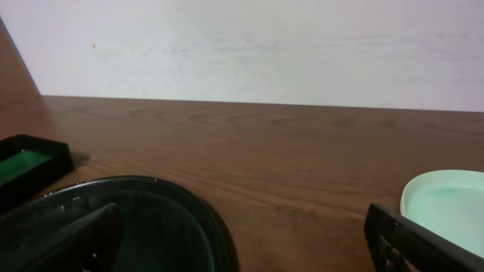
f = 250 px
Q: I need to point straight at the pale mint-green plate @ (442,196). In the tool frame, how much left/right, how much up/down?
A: right 25.0 centimeters; down 12.4 centimeters
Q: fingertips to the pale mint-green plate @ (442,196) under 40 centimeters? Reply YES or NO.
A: YES
